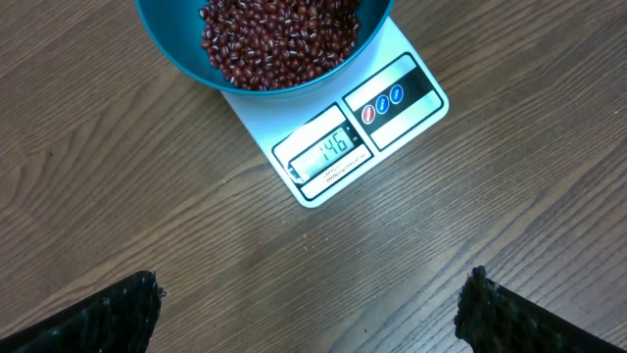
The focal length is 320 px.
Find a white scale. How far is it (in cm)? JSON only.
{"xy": [327, 131], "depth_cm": 26.6}
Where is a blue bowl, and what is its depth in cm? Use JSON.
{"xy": [172, 23], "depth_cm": 22.4}
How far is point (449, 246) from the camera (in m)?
0.274
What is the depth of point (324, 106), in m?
0.265
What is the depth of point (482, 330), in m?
0.085
